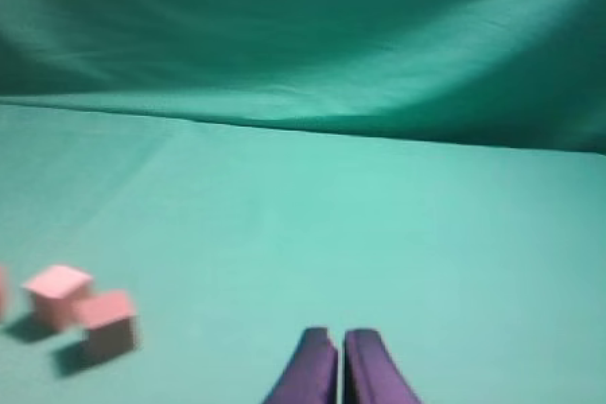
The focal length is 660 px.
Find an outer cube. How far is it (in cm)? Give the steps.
Position in the image: (105, 315)
Edge pixels: (100, 295), (115, 354)
Apparent span = sqrt((115 - 100)^2 + (354 - 295)^2) = 61 px
Physical span ≈ 4.0 cm
Distance = focal length * physical span / apparent span = 660 * 4.0 / 61 = 43.3 cm
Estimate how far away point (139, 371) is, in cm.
39.6
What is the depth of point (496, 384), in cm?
38.7
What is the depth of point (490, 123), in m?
0.72
